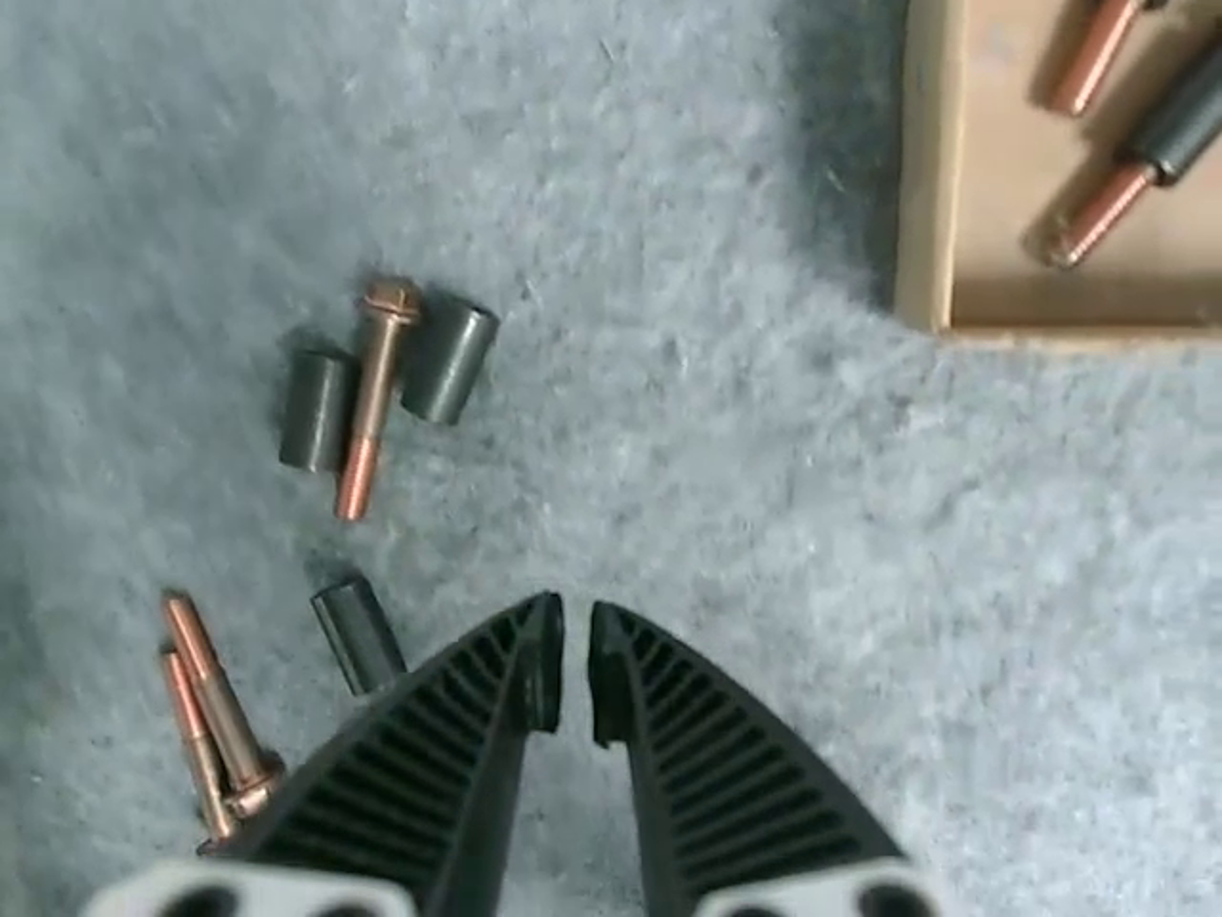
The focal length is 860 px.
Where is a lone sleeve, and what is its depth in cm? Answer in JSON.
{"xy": [358, 635], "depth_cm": 26.5}
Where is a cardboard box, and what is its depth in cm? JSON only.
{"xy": [927, 172], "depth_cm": 19.7}
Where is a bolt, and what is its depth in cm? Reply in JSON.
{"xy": [373, 392], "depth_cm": 25.1}
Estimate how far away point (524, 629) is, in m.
0.118
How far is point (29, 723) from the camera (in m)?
0.297
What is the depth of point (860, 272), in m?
0.235
